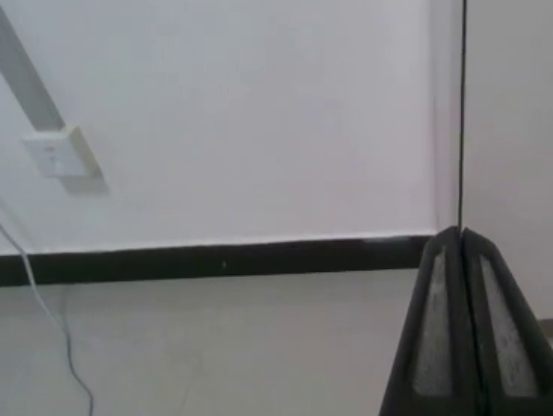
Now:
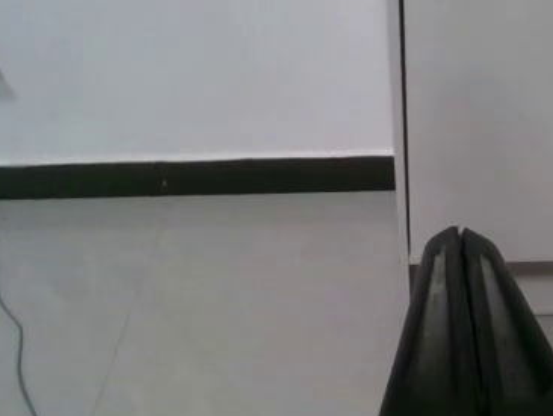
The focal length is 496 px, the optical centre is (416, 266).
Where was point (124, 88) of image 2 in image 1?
[202, 181]
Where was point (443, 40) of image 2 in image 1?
[494, 124]
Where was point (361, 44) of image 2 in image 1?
[407, 139]
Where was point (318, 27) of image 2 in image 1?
[371, 126]
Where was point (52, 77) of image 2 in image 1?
[143, 174]
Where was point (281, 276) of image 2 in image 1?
[332, 344]
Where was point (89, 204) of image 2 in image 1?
[156, 285]
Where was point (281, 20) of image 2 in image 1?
[341, 121]
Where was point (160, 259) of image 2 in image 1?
[220, 332]
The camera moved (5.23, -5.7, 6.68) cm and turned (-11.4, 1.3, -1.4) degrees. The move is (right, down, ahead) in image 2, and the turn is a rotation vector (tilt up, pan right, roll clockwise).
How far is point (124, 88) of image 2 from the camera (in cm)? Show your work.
In image 1: (202, 181)
Lens distortion: small
Without the rotation = (202, 181) rotated by (11.4, -1.3, 1.4) degrees = (179, 67)
Shift in x = 179 - 124 = 55 px
Pixels from centre = 179 - 416 = -237 px
Depth = (focal length * move right - pixels from centre * move ahead) / shift = (496 * 5.23 - (-237) * 6.68) / 55 = (2594.08 - (-1583.16)) / 55 = 4177.24 / 55 = 75.9 cm
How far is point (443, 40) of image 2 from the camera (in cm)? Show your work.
In image 1: (494, 124)
Lens distortion: small
Without the rotation = (494, 124) rotated by (11.4, -1.3, 1.4) degrees = (493, 12)
Shift in x = 493 - 443 = 50 px
Pixels from centre = 493 - 416 = 77 px
Depth = (focal length * move right - pixels from centre * move ahead) / shift = (496 * 5.23 - 77 * 6.68) / 50 = (2594.08 - 514.36) / 50 = 2079.72 / 50 = 41.6 cm
